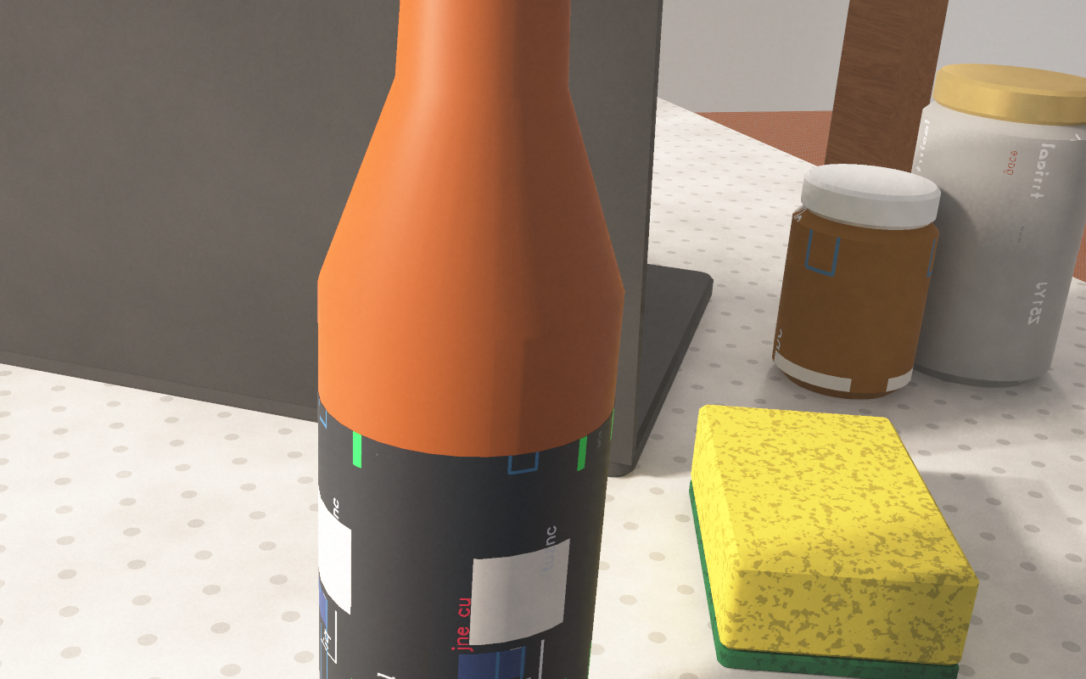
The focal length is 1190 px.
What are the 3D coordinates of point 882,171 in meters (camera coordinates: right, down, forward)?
(0.154, -0.076, 0.542)

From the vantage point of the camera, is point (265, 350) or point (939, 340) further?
point (939, 340)

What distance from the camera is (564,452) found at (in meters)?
0.223

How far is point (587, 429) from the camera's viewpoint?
0.744 ft

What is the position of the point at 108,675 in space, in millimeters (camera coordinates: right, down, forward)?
(-120, 93, 329)

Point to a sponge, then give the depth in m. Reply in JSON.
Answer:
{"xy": [825, 548], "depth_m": 0.346}

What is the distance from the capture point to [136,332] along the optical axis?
48.1cm

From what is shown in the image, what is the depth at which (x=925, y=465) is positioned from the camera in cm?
48.2

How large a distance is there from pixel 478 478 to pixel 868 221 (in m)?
0.333

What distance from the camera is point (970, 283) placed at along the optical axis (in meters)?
0.541

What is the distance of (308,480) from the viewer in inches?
17.22

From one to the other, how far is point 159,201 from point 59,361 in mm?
107

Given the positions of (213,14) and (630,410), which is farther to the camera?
(630,410)

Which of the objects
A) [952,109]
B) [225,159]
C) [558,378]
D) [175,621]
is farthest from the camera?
[952,109]

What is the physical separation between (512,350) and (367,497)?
0.042 meters

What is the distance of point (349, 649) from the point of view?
9.49 inches

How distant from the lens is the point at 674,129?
1076mm

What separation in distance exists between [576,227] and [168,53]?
242mm
